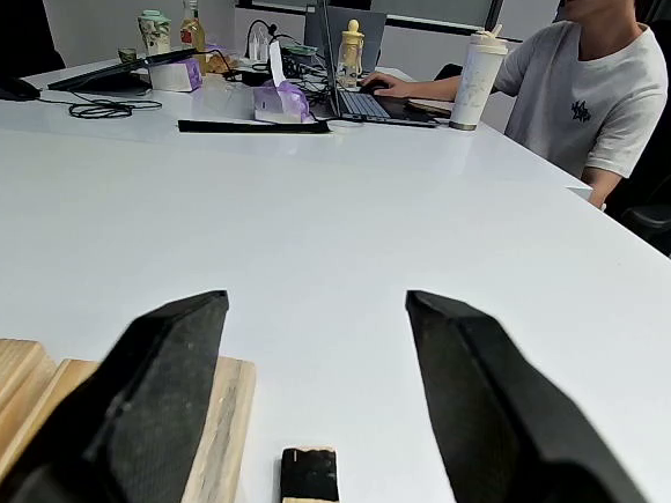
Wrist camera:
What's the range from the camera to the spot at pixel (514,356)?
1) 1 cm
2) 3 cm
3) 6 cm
3
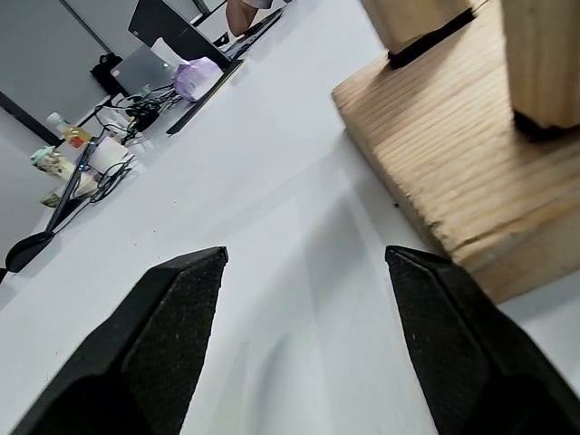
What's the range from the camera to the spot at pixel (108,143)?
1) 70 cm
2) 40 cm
1
